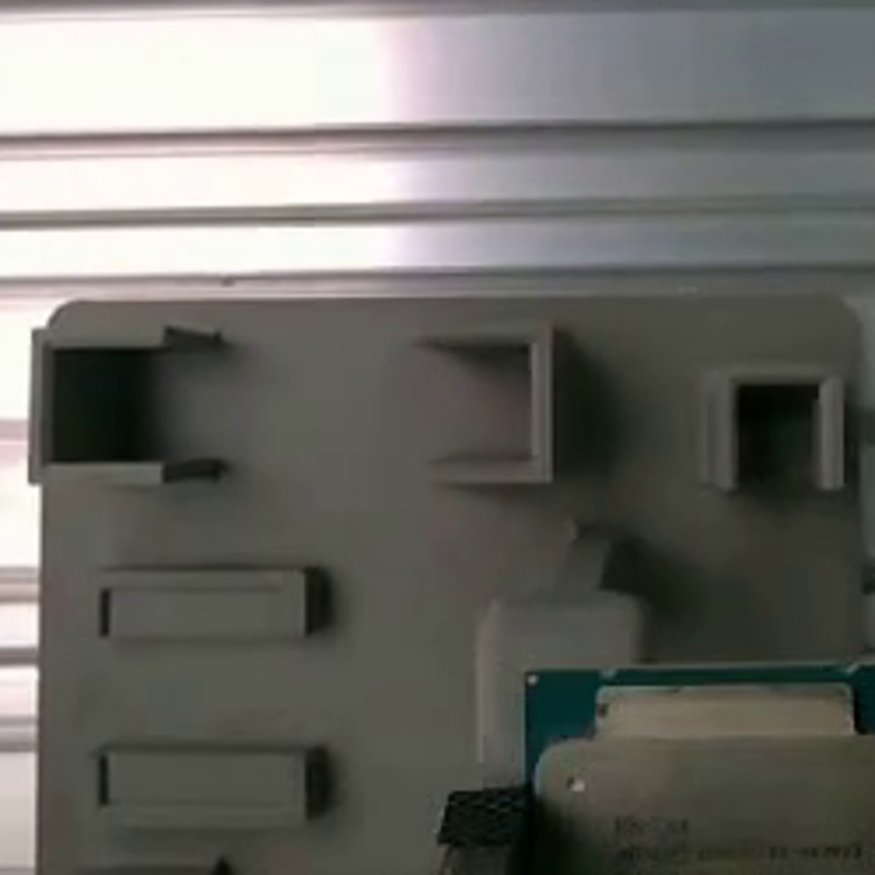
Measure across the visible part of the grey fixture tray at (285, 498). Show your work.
Actual span ≈ 22.0 cm
Opposite edges: (41, 635), (867, 622)
Span in the image = √((867 - 41)² + (635 - 622)²) = 826 px
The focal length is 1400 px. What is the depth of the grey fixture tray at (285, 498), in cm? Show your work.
Depth = focal length × actual span / span in the image = 1400 × 22.0 / 826 = 37.3 cm
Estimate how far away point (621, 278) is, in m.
0.38
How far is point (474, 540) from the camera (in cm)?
37.0
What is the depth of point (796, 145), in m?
0.38
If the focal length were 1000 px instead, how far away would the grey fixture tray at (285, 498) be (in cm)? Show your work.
Depth = focal length × actual span / span in the image = 1000 × 22.0 / 826 = 26.6 cm
